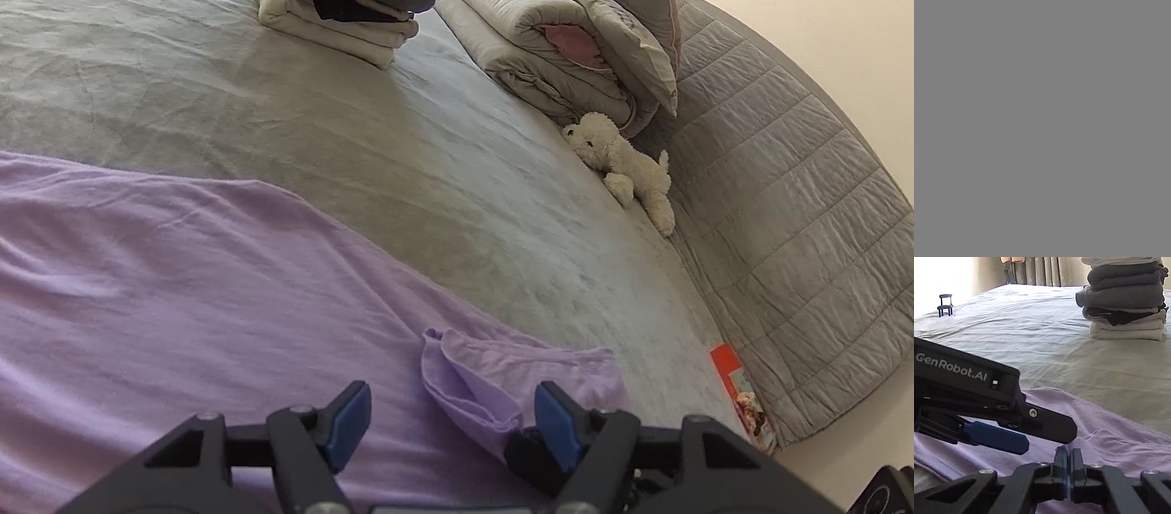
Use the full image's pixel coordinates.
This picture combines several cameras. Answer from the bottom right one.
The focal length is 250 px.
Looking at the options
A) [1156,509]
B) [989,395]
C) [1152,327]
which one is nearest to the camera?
[1156,509]

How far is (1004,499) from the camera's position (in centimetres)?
6.9

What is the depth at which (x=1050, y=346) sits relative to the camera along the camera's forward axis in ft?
1.71

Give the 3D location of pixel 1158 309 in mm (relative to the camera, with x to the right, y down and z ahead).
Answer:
(252, -172, 496)

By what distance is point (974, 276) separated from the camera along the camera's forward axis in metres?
2.34

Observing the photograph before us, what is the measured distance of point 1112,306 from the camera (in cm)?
52.0

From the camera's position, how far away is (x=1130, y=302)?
0.50m

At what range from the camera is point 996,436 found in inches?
7.98

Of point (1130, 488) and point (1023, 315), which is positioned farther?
point (1023, 315)

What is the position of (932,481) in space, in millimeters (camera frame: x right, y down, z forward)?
(-105, 88, 207)

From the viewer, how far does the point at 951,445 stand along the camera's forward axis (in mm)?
242

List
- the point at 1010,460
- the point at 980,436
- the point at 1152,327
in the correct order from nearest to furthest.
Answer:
the point at 980,436
the point at 1010,460
the point at 1152,327

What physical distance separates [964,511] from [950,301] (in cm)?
128.5

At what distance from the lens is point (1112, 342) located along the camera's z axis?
1.669 ft

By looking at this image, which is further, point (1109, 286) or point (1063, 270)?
point (1063, 270)

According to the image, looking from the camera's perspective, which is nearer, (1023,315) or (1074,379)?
(1074,379)

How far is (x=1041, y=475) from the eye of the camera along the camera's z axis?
9.5 cm

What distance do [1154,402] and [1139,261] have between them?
0.34 meters

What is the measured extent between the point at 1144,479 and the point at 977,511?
5.8 cm

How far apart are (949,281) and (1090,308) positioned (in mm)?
1978

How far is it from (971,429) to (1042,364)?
252 mm

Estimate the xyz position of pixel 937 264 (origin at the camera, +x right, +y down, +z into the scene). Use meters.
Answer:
(-0.955, -1.065, 1.896)

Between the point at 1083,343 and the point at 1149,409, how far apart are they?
26.9cm
